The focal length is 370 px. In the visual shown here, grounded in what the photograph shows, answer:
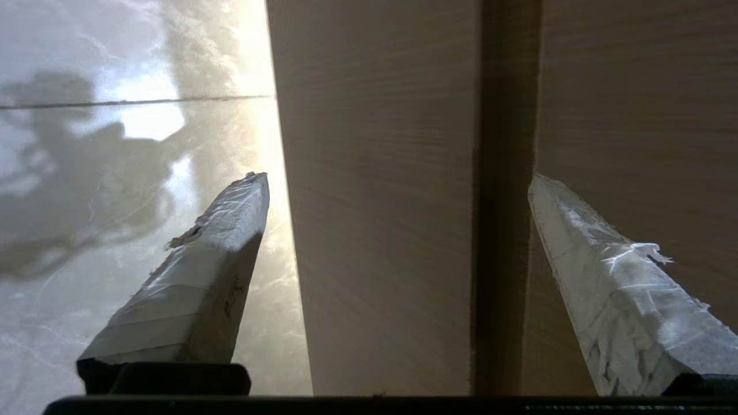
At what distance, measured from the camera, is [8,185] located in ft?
1.295

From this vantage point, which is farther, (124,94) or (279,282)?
(279,282)

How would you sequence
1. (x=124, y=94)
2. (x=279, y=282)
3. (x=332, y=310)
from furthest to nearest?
(x=279, y=282) → (x=124, y=94) → (x=332, y=310)

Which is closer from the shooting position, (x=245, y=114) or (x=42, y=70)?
(x=42, y=70)

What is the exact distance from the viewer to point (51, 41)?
393mm

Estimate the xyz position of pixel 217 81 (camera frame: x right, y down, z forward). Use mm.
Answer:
(-202, -165, 488)

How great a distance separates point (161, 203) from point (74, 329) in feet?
0.607

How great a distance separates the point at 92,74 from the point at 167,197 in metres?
0.160

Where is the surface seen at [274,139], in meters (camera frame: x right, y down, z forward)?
(-0.142, -0.099, 0.546)

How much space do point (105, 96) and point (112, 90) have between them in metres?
0.010

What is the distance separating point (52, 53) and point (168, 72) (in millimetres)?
110

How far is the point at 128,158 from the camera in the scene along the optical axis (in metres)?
0.449

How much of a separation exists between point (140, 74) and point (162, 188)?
0.139m

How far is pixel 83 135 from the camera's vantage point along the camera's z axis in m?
0.421

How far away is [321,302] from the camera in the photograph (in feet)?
1.231

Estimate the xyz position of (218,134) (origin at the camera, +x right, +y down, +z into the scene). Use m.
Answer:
(-0.206, -0.097, 0.501)

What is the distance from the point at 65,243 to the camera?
43.3cm

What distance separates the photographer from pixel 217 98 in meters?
0.493

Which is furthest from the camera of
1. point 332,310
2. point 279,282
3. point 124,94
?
point 279,282

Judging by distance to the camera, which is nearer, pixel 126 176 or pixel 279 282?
pixel 126 176

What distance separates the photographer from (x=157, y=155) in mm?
466

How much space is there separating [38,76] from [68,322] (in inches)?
11.31

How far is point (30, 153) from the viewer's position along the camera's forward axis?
0.399 m
